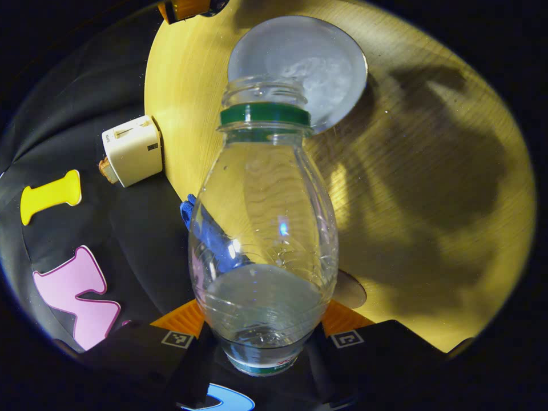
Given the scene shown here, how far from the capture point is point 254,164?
0.070 metres

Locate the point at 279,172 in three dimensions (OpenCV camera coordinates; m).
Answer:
(0.002, -0.015, 0.071)

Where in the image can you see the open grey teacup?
(317, 63)

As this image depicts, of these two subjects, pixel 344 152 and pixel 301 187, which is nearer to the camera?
pixel 301 187

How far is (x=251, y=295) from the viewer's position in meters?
0.070

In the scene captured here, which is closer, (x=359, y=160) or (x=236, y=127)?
(x=236, y=127)

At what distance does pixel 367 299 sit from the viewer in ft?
0.591

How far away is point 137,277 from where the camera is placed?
0.314 metres

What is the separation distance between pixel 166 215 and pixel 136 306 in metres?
0.304

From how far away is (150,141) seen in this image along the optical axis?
385 millimetres

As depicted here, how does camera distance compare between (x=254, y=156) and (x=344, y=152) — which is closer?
(x=254, y=156)

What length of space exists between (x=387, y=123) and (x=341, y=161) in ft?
0.167

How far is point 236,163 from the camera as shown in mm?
72

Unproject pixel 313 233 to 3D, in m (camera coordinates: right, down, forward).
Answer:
(0.016, 0.013, 0.073)

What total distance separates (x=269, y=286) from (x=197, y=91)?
0.267m

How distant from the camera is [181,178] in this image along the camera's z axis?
41.9cm

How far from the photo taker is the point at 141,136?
35.2 centimetres

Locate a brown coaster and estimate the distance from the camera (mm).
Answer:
[353,289], 188 mm

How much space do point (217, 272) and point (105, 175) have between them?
554 millimetres
